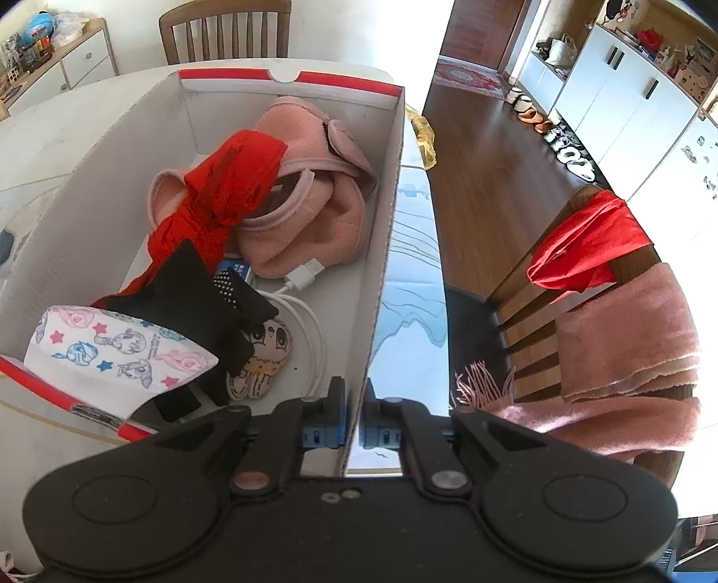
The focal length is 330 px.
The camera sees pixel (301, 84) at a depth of 22.7 cm.
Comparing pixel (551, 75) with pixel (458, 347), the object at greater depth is pixel (551, 75).
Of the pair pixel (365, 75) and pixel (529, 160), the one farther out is pixel (529, 160).
